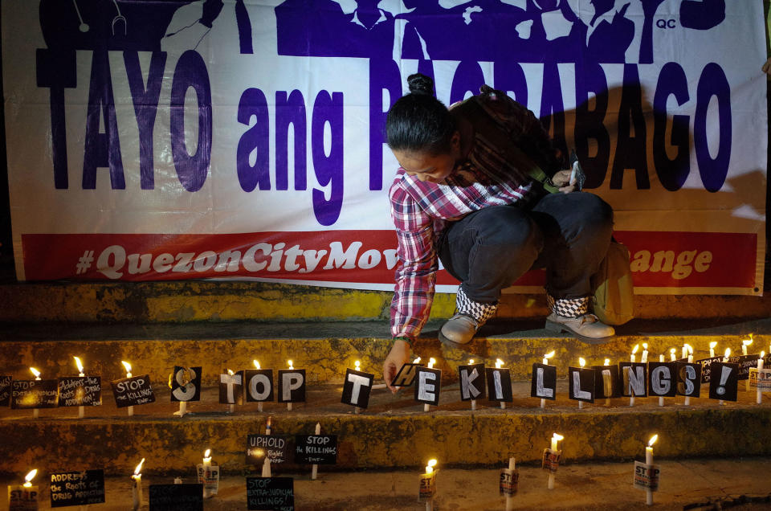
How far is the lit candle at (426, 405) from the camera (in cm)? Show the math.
Endpoints: (434, 358), (423, 410)
True size ≈ 27.1 cm
Size in the image = √((434 - 423)² + (410 - 358)²) = 53 px
Focal length ≈ 580 px
Depth = focal length × true size / size in the image = 580 × 27.1 / 53 = 296.6 cm
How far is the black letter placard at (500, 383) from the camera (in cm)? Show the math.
Endpoints: (499, 368), (499, 402)
True size ≈ 16.2 cm
Size in the image = 402 - 368 = 34 px
Depth = focal length × true size / size in the image = 580 × 16.2 / 34 = 276.4 cm
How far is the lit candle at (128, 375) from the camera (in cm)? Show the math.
Endpoints: (126, 360), (132, 415)
True size ≈ 26.6 cm
Size in the image = √((132 - 126)² + (415 - 360)²) = 55 px
Depth = focal length × true size / size in the image = 580 × 26.6 / 55 = 280.5 cm
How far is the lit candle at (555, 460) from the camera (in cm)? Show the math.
Endpoints: (558, 433), (547, 488)
True size ≈ 23.9 cm
Size in the image = √((558 - 547)² + (488 - 433)²) = 56 px
Depth = focal length × true size / size in the image = 580 × 23.9 / 56 = 247.5 cm
